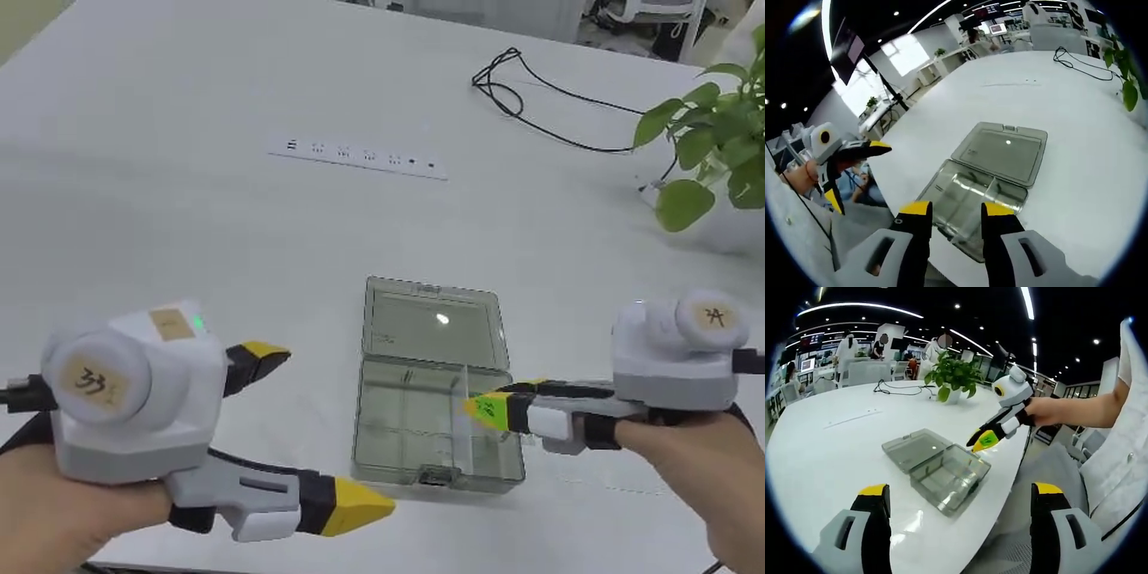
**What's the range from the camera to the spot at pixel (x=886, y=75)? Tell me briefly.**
Its depth is about 3.731 meters.

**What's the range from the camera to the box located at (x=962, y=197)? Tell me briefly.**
Its depth is about 0.226 meters.

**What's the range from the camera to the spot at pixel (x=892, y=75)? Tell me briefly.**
Its depth is about 3.879 meters.

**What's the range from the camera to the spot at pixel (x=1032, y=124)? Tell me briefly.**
Its depth is about 0.254 meters.

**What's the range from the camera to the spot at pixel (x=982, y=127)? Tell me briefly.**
Its depth is about 0.285 meters.

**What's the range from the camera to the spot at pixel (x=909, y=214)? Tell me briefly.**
Its depth is about 0.073 meters.

